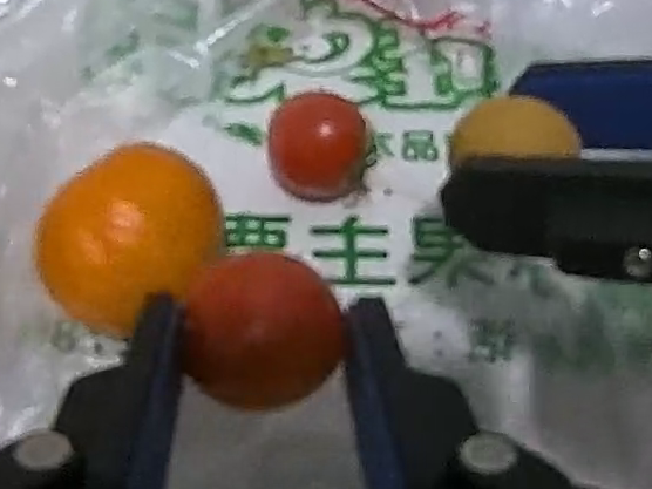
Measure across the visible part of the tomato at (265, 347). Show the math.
Actual size ≈ 2.7 cm
Edge pixels: (265, 253), (265, 411)
Size in pixels = 411 - 253 = 158 px
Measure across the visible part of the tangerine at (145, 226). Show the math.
Actual size ≈ 4.3 cm
Edge pixels: (48, 296), (209, 180)
Size in pixels = √((209 - 48)² + (296 - 180)²) = 198 px
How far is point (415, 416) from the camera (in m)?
0.087
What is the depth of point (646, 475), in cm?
13.8
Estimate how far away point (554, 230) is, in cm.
10.5
